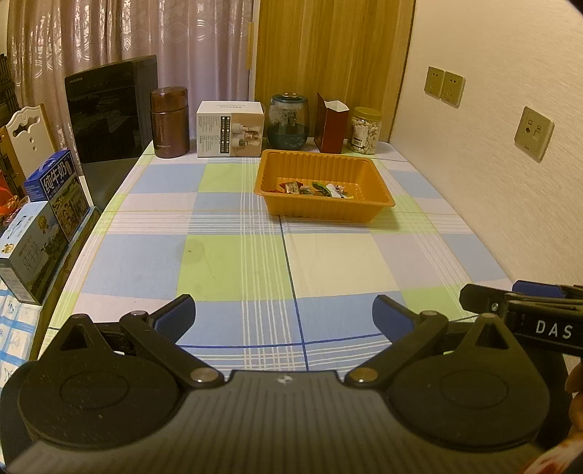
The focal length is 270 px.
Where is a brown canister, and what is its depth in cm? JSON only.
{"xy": [168, 103], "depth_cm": 61.9}
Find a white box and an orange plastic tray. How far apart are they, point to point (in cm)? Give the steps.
White box: pixel (229, 129), depth ≈ 68.2 cm
Orange plastic tray: pixel (357, 173), depth ≈ 65.2 cm
Difference in the image plane ≈ 35.1 cm
Depth difference = 68.2 − 65.2 = 3.0 cm
Distance = √(difference in the image plane² + depth difference²) = √(35.1² + 3.0²) = 35.2 cm
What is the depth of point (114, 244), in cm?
43.2
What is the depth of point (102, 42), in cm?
105.5
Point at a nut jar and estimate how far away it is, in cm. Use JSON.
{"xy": [365, 122], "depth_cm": 76.1}
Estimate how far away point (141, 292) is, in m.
0.364
